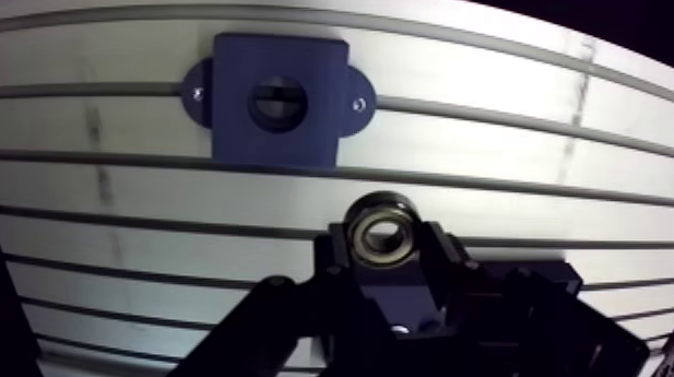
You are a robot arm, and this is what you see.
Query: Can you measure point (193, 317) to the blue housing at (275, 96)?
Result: roughly 19.7 cm
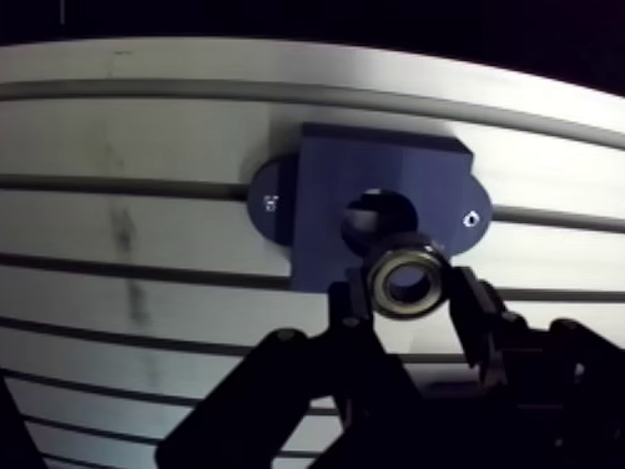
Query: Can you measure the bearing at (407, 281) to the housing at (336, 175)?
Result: roughly 5.4 cm
